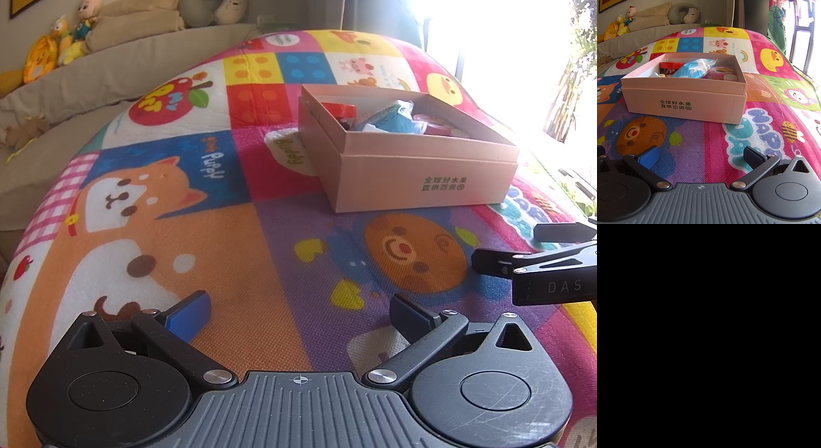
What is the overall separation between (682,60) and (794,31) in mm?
3302

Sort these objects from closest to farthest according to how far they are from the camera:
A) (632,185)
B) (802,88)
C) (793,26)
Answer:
(632,185), (802,88), (793,26)

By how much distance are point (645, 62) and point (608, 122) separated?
305 mm

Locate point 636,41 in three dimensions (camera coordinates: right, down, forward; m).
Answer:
(-0.723, -0.742, 1.017)

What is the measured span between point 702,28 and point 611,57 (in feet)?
4.125

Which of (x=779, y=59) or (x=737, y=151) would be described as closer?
(x=737, y=151)

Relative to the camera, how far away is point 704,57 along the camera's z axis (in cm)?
31.7

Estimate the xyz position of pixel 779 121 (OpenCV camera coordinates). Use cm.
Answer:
(12.6, 1.6, 20.4)

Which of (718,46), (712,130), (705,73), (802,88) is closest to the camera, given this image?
(712,130)

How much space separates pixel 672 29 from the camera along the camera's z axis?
39.14 inches

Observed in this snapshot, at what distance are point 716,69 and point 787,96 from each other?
0.695 feet

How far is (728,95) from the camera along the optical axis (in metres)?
0.167

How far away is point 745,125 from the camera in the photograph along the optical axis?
19.4cm

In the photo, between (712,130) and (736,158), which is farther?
(712,130)

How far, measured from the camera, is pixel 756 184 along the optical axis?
55mm

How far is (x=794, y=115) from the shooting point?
226 mm

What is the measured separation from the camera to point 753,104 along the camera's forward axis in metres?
0.246

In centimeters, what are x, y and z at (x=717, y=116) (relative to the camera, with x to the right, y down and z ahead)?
(1.3, 0.6, 18.8)

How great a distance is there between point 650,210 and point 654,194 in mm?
10

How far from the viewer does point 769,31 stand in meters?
1.098

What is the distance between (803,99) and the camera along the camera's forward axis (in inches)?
12.29

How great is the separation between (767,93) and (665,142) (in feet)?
0.851

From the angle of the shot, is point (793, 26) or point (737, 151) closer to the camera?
point (737, 151)
